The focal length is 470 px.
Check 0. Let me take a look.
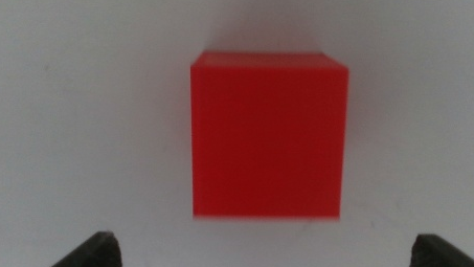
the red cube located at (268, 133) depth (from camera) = 148 millimeters
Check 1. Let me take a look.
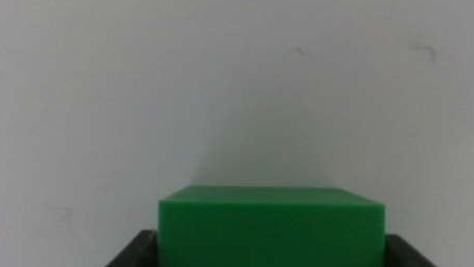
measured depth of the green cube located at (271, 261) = 109 millimeters
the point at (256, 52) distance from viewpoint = 161 millimeters
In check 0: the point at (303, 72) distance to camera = 145 millimeters
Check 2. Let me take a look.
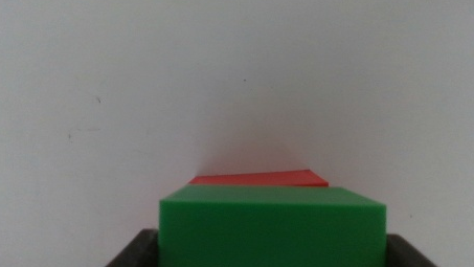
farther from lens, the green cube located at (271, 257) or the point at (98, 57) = The point at (98, 57)
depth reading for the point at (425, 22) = 199 millimeters
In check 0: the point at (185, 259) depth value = 214 millimeters
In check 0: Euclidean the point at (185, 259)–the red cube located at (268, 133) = 93 millimeters
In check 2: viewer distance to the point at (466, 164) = 199 millimeters
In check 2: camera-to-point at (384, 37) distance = 199 millimeters
